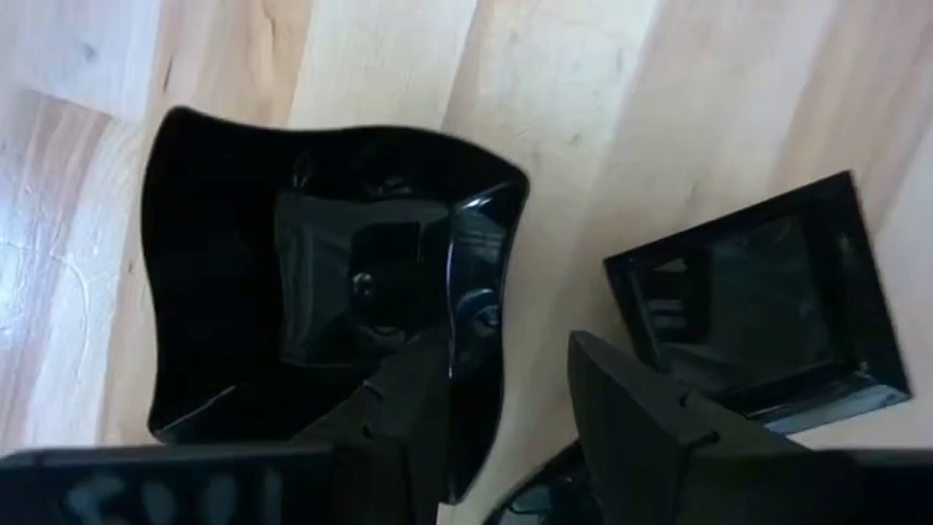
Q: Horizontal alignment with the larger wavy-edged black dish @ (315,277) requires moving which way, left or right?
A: left
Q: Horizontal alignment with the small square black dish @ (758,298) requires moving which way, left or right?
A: right
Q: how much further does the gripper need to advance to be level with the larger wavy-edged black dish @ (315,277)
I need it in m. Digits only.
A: 0.021
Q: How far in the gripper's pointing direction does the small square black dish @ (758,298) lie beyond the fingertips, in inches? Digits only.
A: 0.8
